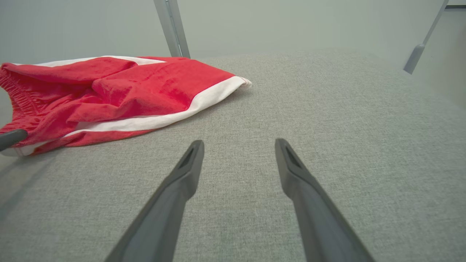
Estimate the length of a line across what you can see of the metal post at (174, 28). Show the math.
Real size ≈ 7.4 cm
Endpoints: (163, 31), (182, 26)
Apparent size = √((182 - 163)² + (31 - 26)²) = 20 px
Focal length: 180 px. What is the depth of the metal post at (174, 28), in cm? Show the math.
Depth = focal length × real size / apparent size = 180 × 7.4 / 20 = 66.6 cm
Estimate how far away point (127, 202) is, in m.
0.157
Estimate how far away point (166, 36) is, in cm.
67.1
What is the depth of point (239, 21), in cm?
64.6
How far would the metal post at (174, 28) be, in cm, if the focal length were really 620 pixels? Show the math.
Depth = focal length × real size / apparent size = 620 × 7.4 / 20 = 229.4 cm
